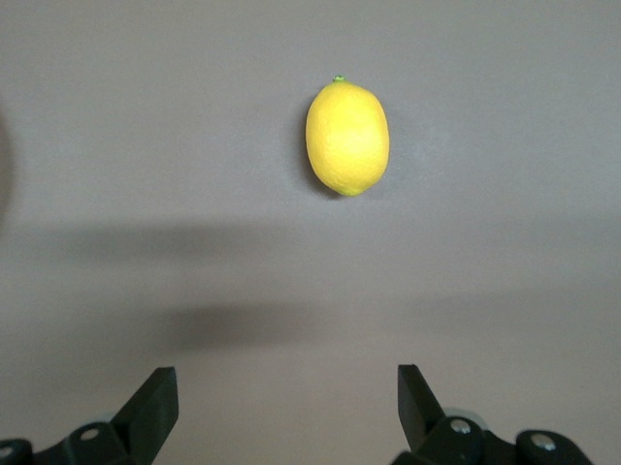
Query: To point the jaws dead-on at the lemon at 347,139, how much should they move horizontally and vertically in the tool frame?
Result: Right: 3.4 cm, up: 11.1 cm
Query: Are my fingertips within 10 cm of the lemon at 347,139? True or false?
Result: False
